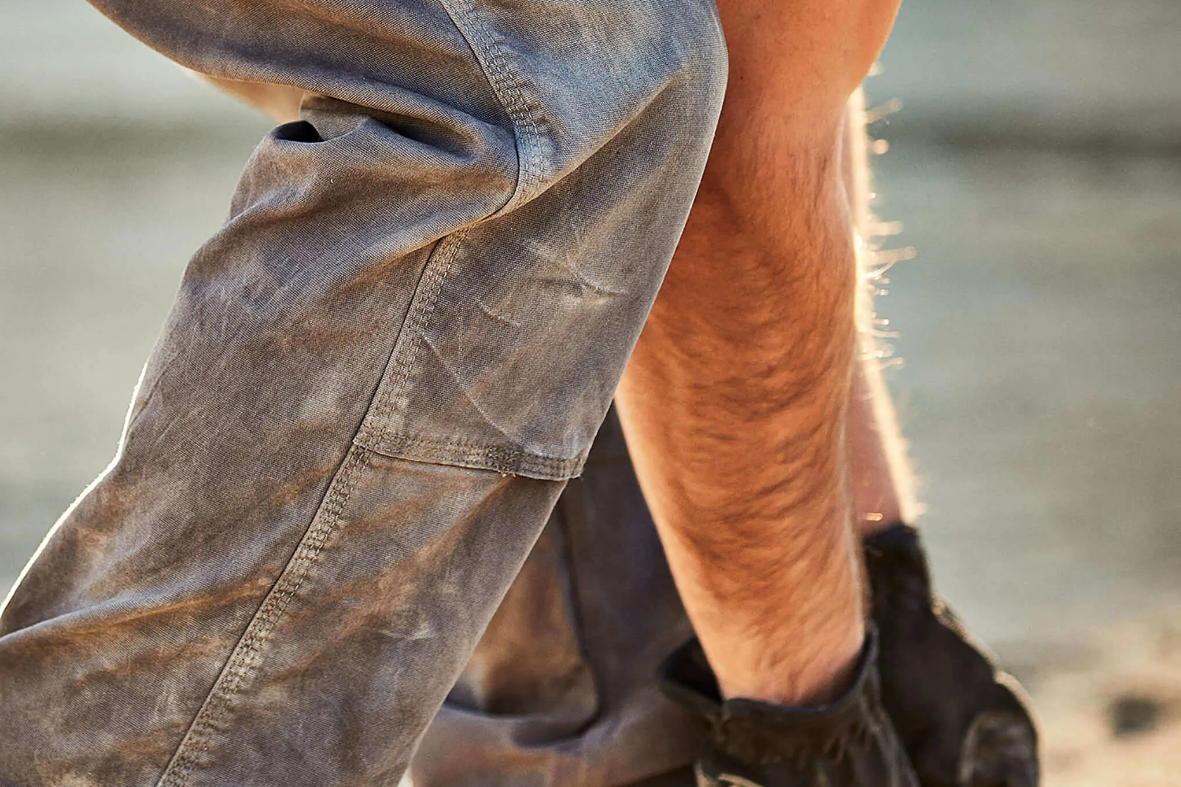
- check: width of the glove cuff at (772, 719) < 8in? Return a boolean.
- true
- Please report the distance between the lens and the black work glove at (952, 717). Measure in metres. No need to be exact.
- 1.28m from the camera.
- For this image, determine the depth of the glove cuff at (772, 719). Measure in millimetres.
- 1175mm.
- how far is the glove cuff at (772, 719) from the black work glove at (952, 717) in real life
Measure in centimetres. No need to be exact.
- They're about 14cm apart.
